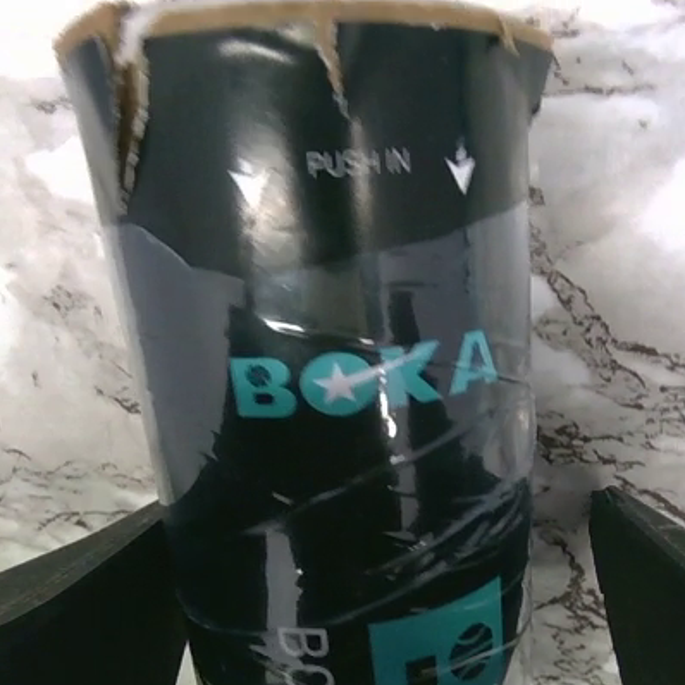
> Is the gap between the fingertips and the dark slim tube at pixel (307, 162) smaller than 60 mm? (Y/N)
N
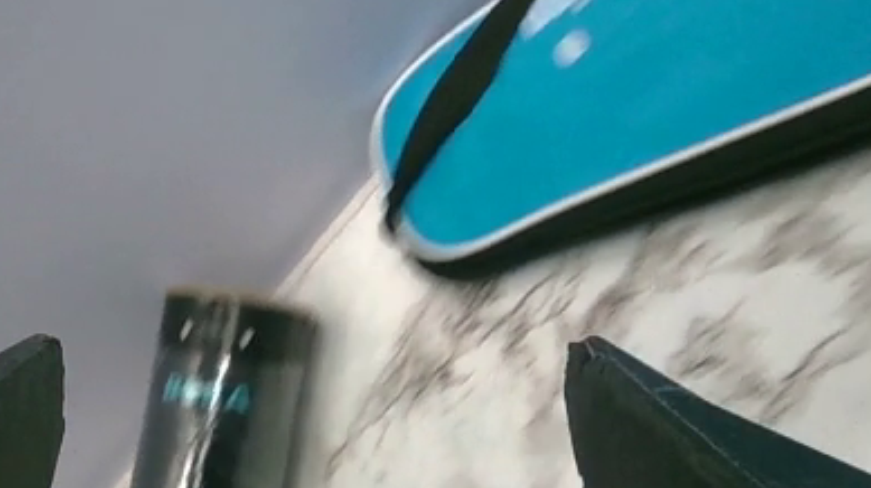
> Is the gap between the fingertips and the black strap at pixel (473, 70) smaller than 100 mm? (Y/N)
N
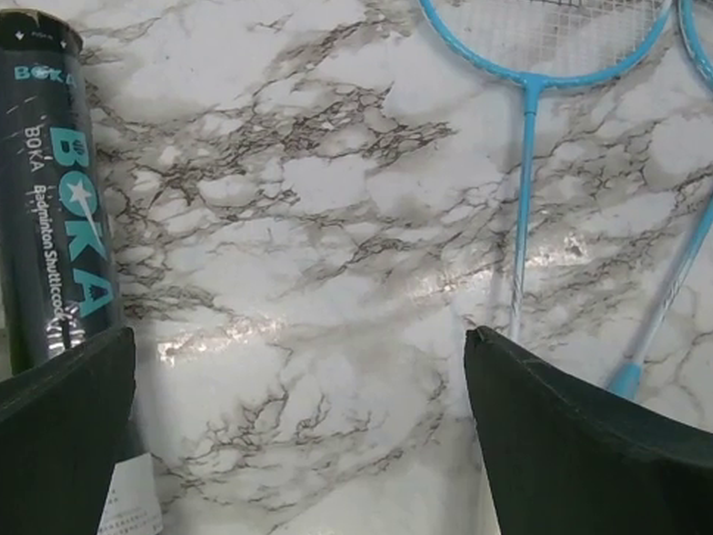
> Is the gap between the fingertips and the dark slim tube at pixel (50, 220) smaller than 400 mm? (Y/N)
Y
